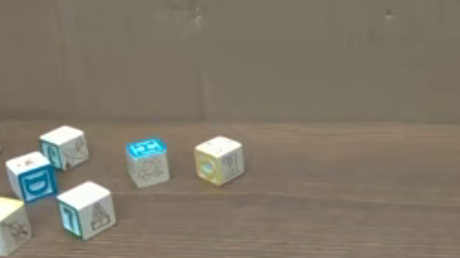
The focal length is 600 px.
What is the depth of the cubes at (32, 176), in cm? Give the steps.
Physical span ≈ 3.8 cm
Opposite edges: (10, 184), (53, 170)
Apparent span = sqrt((53 - 10)^2 + (184 - 170)^2) = 45 px
Depth = focal length * physical span / apparent span = 600 * 3.8 / 45 = 50.7 cm
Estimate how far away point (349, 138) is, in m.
0.598
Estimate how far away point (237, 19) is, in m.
0.595
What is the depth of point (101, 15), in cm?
61.6
